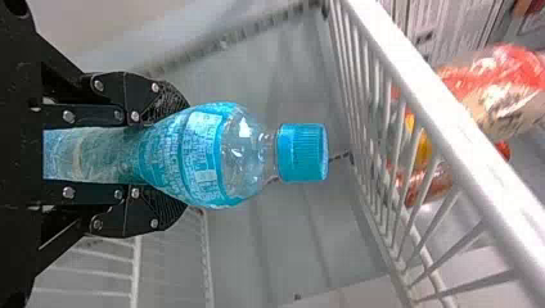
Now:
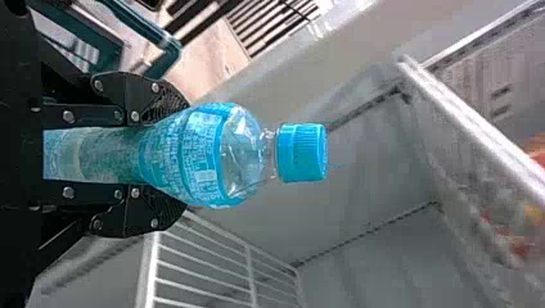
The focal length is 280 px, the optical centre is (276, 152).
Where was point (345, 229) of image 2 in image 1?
hidden
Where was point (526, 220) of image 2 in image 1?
[406, 141]
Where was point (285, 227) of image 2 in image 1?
hidden
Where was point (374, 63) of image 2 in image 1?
out of view
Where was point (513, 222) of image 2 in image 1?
[397, 149]
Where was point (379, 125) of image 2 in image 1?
[296, 46]
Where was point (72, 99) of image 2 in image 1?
on the gripper
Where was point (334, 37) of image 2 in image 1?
out of view
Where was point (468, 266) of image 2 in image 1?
[366, 215]
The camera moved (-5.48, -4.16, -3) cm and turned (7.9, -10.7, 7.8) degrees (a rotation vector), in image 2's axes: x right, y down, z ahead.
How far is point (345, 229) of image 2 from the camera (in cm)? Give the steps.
In image 1: hidden, so can't triangulate
Depth: about 47.2 cm
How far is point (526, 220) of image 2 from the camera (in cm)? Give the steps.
In image 1: (406, 141)
Lens distortion: small
With the camera's turn undone = (406, 141) rotated by (-7.9, 10.7, -7.8) degrees = (476, 157)
Shift in y = 157 - 220 = -63 px
Pixels from centre = 157 - 152 = 5 px
Depth = (focal length * move down - pixels from centre * move ahead) / shift = (280 * (-4.16) - 5 * (-3)) / (-63) = (-1164.8 - (-15)) / (-63) = -1149.8 / (-63) = 18.3 cm
